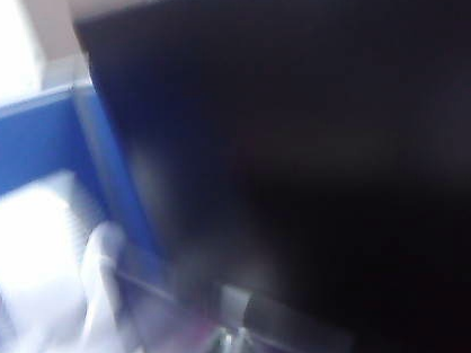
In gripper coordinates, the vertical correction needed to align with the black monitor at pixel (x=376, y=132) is 94 mm down.
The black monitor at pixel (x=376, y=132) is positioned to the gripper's right.
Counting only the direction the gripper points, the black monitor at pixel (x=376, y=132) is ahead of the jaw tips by 231 mm.
